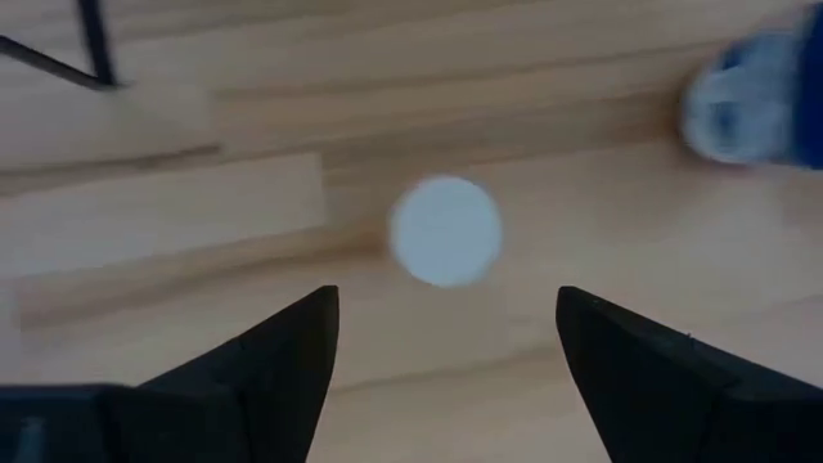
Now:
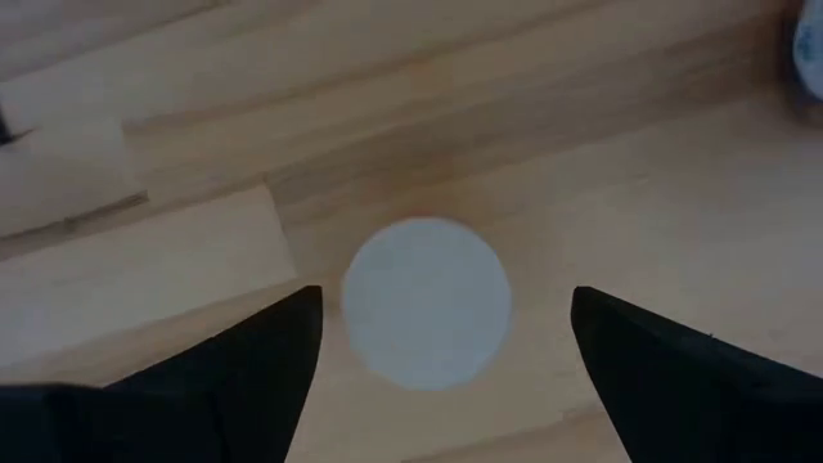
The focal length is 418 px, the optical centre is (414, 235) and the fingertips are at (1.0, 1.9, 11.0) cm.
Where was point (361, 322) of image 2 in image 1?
[401, 239]
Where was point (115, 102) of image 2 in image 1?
[208, 72]
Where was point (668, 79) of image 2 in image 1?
[600, 121]
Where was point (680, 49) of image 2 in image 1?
[612, 102]
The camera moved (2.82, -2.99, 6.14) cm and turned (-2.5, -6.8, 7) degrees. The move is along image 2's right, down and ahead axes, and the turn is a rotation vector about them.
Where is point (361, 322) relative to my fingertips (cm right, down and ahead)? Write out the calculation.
Same point in image 1: (401, 239)
Lens distortion: small
Without the rotation = (401, 239) rotated by (2.5, 6.8, -7) degrees = (450, 219)
Disparity in y = 219 − 322 = -103 px
Pixels from centre = 219 − 235 = -16 px
Depth = (focal length × move down − pixels from centre × move ahead) / disparity = (418 × (-2.99) − (-16) × 6.14) / (-103) = (-1249.82 − (-98.24)) / (-103) = -1151.58 / (-103) = 11.2 cm
Right of the camera = (x − centre x) × depth / focal length = (361 − 414) × 11.2 / 418 = -1.4 cm
Down from the camera = (y − centre y) × depth / focal length = (322 − 235) × 11.2 / 418 = 2.3 cm
From the fingertips = (right, down, depth) − fingertips = (-1.4, 2.3, 11.2) − (1.0, 1.9, 11.0) = (-2.4, 0.4, 0.2) cm
Between the fingers? maybe
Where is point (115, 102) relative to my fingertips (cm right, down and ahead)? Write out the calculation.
Same point in image 1: (208, 72)
Lens distortion: small
Without the rotation = (208, 72) rotated by (2.5, 6.8, -7) degrees = (245, 82)
Disparity in x = 245 − 115 = 130 px
Pixels from centre = 245 − 414 = -169 px
Depth = (focal length × move right − pixels from centre × move ahead) / disparity = (418 × 2.82 − (-169) × 6.14) / 130 = (1178.76 − (-1037.66)) / 130 = 2216.42 / 130 = 17.0 cm
Right of the camera ≈ -12.3 cm
Down from the camera ≈ -5.5 cm
From the fingertips = (right, down, depth) − fingertips = (-12.3, -5.5, 17.0) − (1.0, 1.9, 11.0) = (-13.3, -7.4, 6.0) cm
Between the fingers? no
